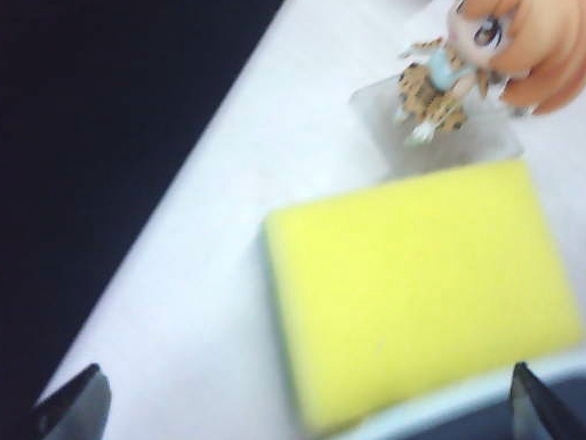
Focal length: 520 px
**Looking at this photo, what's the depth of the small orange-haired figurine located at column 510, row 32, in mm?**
165 millimetres

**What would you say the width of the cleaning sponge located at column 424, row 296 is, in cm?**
6.8 centimetres

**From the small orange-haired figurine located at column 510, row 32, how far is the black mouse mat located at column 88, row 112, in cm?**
16.2 centimetres

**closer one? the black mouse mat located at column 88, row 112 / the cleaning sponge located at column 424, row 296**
The cleaning sponge

